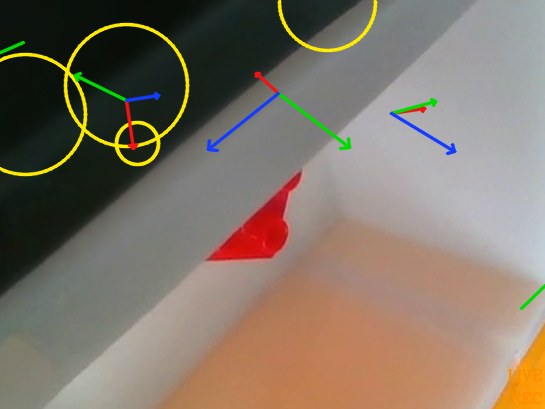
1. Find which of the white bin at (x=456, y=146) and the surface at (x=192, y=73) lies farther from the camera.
the white bin at (x=456, y=146)
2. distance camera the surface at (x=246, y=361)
roughly 18.0 centimeters
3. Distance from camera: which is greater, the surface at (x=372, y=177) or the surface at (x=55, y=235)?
the surface at (x=372, y=177)
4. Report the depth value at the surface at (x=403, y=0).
roughly 7.8 centimeters
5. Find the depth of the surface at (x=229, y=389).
roughly 17.4 centimeters
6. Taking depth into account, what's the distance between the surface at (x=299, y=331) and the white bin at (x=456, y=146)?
roughly 7.1 centimeters
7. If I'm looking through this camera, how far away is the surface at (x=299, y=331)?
roughly 18.3 centimeters
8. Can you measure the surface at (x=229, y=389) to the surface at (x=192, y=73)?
roughly 13.2 centimeters
